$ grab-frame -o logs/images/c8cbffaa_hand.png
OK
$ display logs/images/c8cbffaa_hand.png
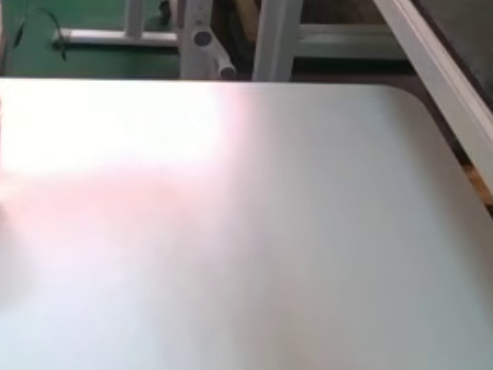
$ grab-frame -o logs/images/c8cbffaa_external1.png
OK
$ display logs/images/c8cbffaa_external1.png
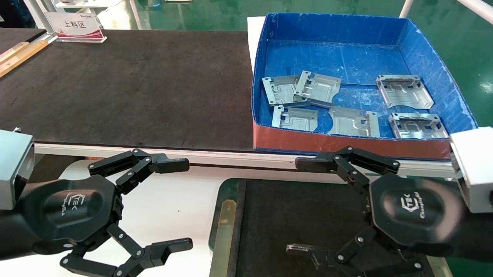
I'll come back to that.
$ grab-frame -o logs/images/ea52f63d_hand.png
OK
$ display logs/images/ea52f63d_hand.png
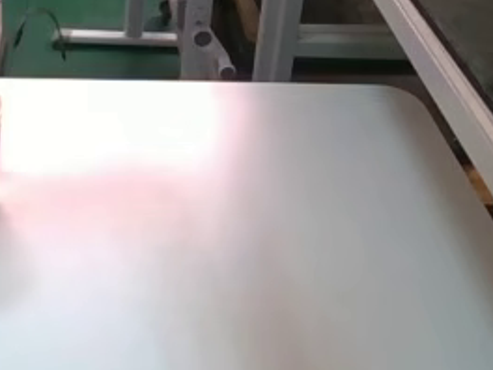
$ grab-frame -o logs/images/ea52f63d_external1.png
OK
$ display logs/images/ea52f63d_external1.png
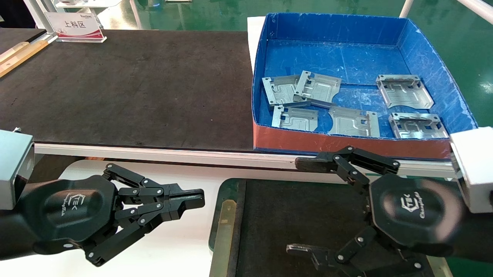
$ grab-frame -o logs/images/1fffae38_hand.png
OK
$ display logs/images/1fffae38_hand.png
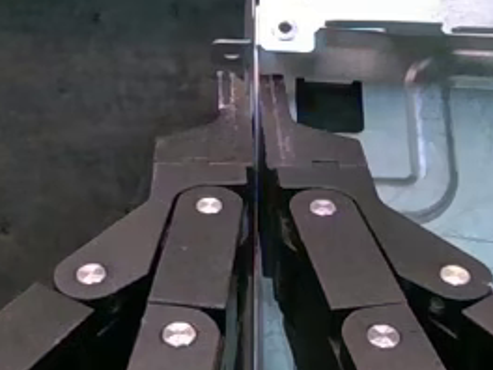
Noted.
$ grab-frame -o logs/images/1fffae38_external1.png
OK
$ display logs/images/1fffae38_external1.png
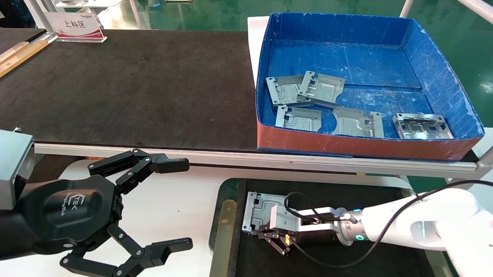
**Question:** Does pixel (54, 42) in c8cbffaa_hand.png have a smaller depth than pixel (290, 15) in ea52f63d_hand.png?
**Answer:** No

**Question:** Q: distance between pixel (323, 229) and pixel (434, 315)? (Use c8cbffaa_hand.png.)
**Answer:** Roughly 122 mm

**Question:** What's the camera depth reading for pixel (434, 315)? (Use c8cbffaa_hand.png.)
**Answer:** Roughly 658 mm

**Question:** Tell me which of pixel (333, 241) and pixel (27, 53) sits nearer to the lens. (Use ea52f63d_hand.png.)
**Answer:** Pixel (333, 241)

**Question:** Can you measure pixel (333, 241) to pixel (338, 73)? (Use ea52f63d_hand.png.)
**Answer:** Roughly 610 mm

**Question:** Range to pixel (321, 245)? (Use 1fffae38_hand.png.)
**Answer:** Roughly 109 mm

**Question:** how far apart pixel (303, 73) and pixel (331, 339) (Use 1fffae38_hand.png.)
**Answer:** Roughly 70 mm

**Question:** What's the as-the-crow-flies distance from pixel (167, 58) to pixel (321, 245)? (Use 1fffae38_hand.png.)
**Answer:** Roughly 62 mm

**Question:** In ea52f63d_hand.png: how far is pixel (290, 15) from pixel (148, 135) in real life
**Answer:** Roughly 443 mm

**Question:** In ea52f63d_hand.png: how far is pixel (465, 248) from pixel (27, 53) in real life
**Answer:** Roughly 2002 mm

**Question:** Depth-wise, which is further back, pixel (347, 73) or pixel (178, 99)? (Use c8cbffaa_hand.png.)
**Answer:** Pixel (347, 73)

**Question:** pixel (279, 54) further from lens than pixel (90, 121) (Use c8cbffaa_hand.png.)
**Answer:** Yes

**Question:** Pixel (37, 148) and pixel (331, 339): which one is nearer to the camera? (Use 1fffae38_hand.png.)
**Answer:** Pixel (331, 339)

